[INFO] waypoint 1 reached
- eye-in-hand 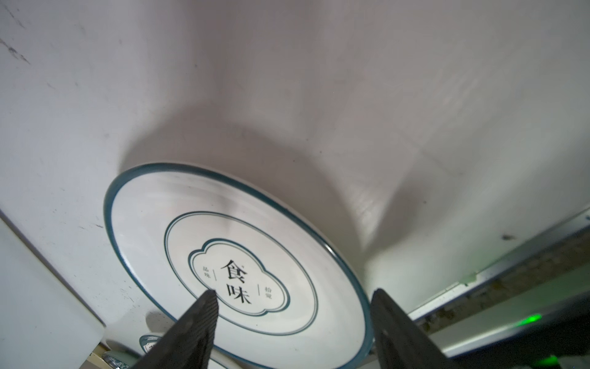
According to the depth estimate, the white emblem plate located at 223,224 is 12.0 cm from the camera.
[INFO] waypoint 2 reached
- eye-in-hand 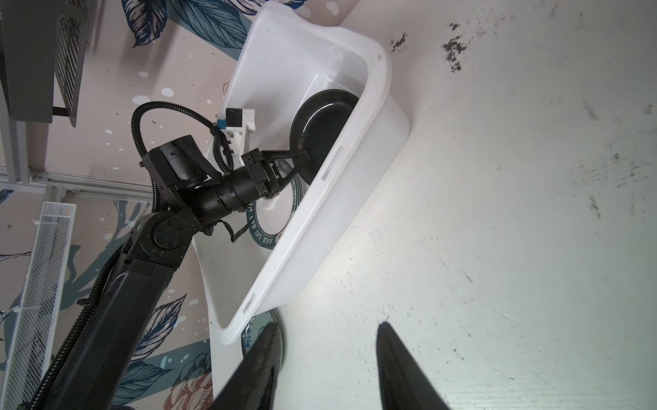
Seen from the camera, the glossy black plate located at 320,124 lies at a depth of 40.8 cm.
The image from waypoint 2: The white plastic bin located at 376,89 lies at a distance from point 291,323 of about 42.2 cm.
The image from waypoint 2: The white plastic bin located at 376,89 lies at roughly 20.9 cm from the camera.
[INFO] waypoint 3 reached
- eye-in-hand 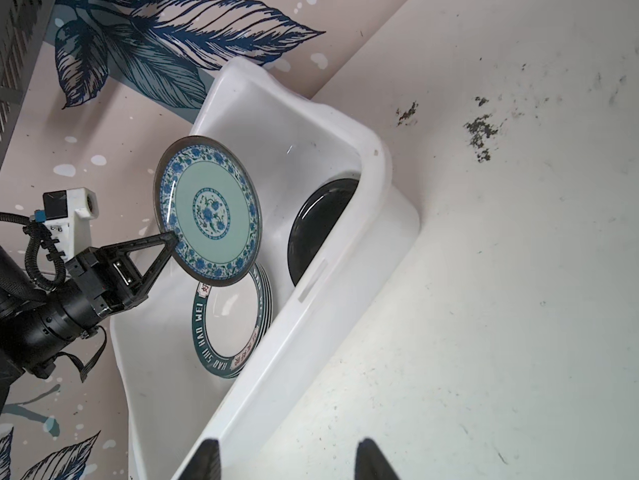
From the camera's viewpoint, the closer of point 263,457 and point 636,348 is point 636,348.
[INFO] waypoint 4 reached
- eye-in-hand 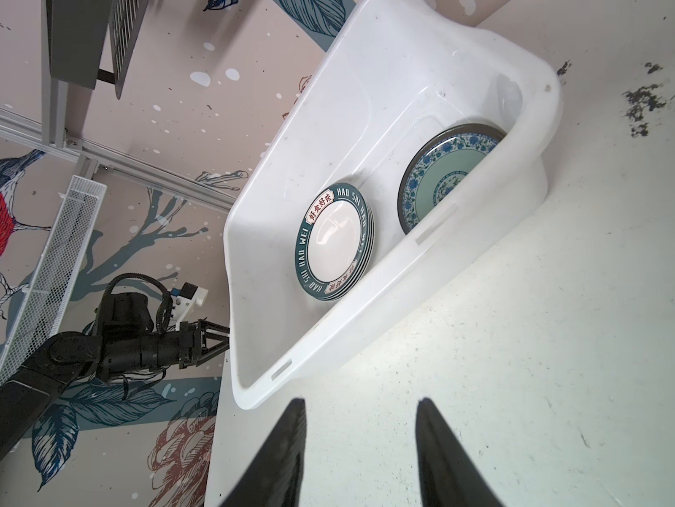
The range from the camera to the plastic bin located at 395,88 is 41.5 cm.
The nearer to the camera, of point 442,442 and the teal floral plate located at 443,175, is point 442,442.
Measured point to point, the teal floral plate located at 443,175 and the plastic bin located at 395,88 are 15.8 cm apart.
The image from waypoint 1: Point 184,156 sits 11.0 cm from the camera.
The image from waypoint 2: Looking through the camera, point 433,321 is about 28.9 cm away.
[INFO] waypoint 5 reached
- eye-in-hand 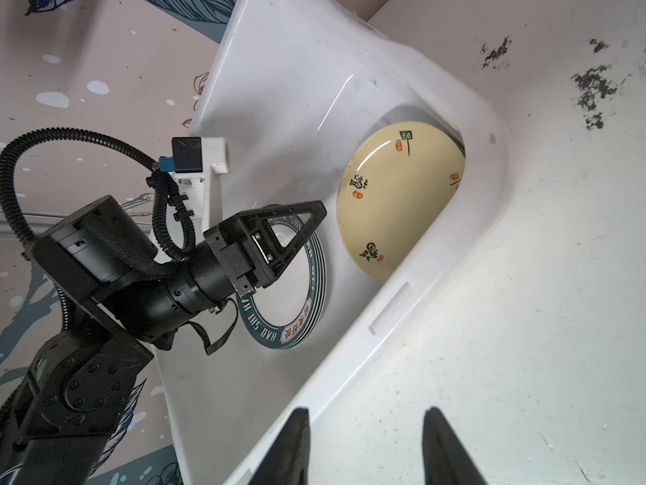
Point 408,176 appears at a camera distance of 31.8 cm.
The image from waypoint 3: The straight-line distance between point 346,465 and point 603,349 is 25.6 cm.
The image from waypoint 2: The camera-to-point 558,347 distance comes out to 21.6 cm.
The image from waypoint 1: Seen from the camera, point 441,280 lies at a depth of 10.0 cm.
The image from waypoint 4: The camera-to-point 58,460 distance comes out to 59.0 cm.
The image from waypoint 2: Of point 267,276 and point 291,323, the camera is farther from point 291,323.
